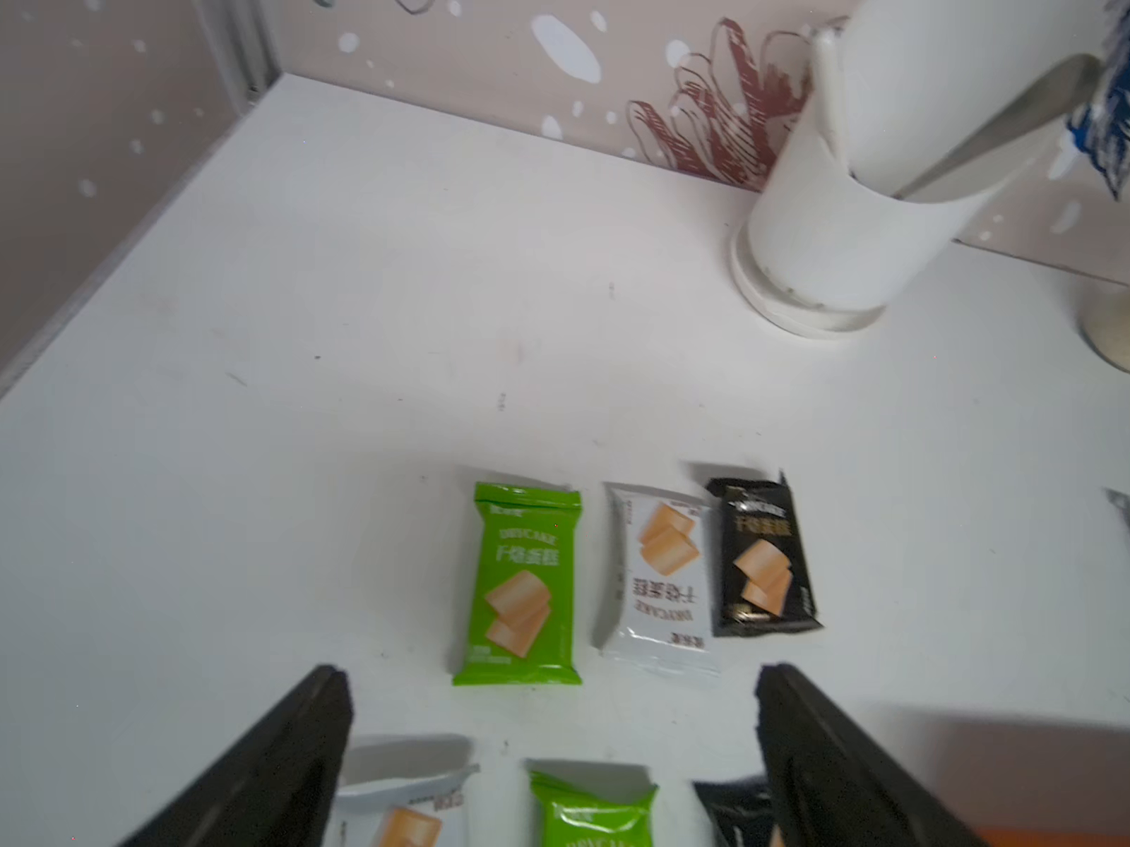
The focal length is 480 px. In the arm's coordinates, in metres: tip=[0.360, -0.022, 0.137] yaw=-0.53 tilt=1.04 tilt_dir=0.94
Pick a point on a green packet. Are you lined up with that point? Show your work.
Green packet: pixel (515, 587)
Spot straight below the gripper: (509, 710)
Error right in the picture ≈ -0.001 m
Error up in the picture ≈ 0.043 m
Picture right, in the arm's axes = (cos(yaw), sin(yaw)) = (cos(-0.53), sin(-0.53)) = (0.863, -0.506)
Picture up, in the arm's axes = (-sin(yaw), cos(yaw)) = (0.506, 0.863)
Move = error right × picture right + error up × picture up = -0.001 × (0.863, -0.506) + 0.043 × (0.506, 0.863) = (0.021, 0.038) m
New position = tip + move = (0.360, -0.022) + (0.021, 0.038) = (0.381, 0.016) m
Distance to move = √(0.021² + 0.038²) = 0.043 m
Lined up (within 0.02 m)? 0.043 ≥ 0.02, so no
